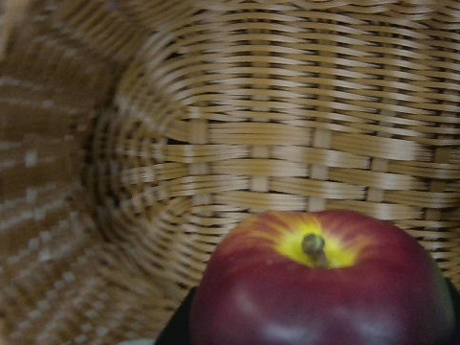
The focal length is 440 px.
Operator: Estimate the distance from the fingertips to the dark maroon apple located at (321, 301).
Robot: 0.052 m
